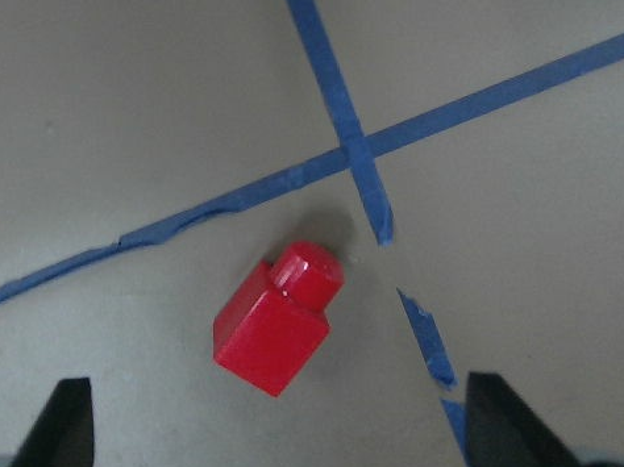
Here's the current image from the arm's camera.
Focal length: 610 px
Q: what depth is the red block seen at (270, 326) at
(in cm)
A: It's 23.5 centimetres away.
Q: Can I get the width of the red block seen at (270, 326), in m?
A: It's about 0.040 metres across.
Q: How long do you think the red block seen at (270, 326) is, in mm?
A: Around 60 millimetres, longest side.
